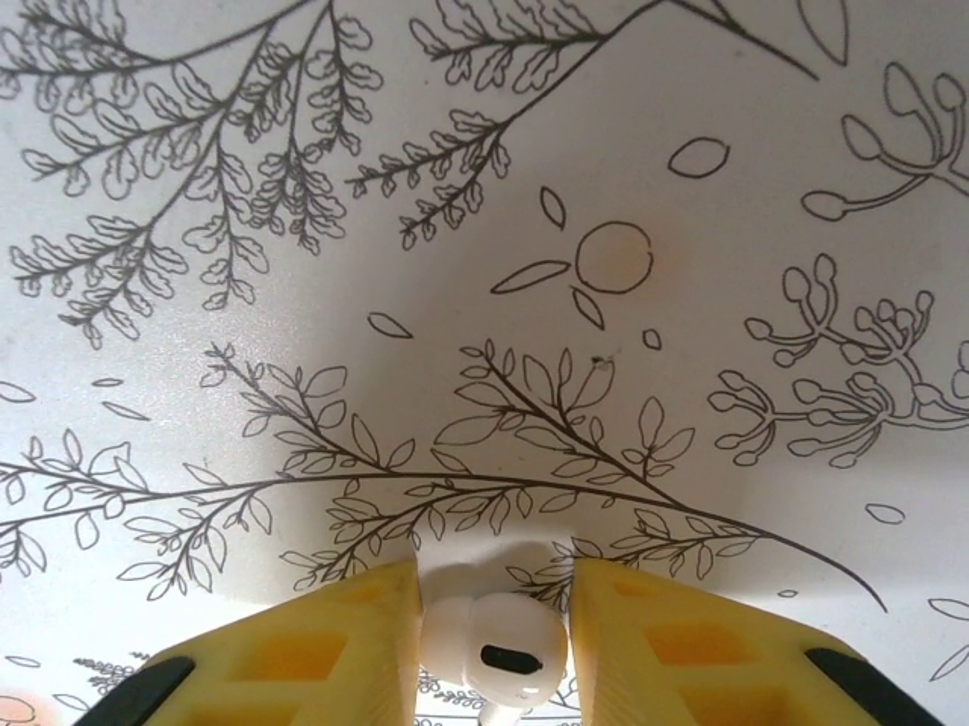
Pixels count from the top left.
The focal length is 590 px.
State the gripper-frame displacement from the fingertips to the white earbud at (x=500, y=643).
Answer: Right 0.0 centimetres, down 0.1 centimetres, back 1.0 centimetres
